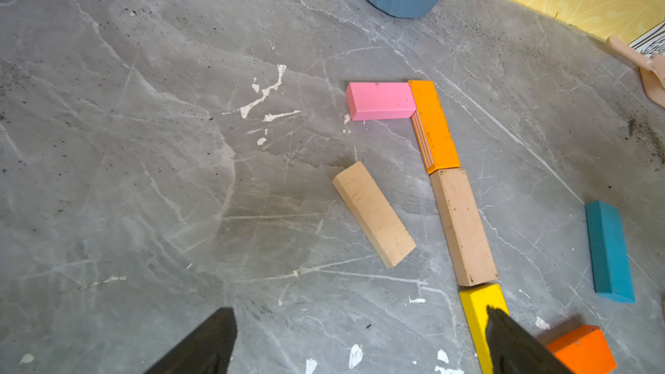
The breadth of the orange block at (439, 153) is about 31 mm.
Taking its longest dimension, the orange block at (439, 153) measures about 85 mm.
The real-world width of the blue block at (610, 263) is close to 37 mm.
